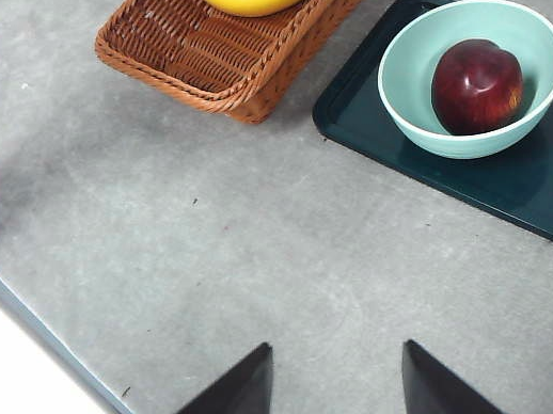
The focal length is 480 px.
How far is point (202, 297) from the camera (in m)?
0.366
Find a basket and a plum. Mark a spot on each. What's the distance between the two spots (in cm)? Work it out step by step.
Basket: pixel (199, 50), depth ≈ 47.3 cm
Plum: pixel (477, 84), depth ≈ 31.3 cm
Difference in the image plane ≈ 24.1 cm
Depth difference = 47.3 - 31.3 = 16.0 cm
Total distance = sqrt(difference in the image plane^2 + depth difference^2) = sqrt(24.1^2 + 16.0^2) = 28.9 cm
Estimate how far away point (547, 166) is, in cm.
33.7
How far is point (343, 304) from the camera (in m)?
0.335
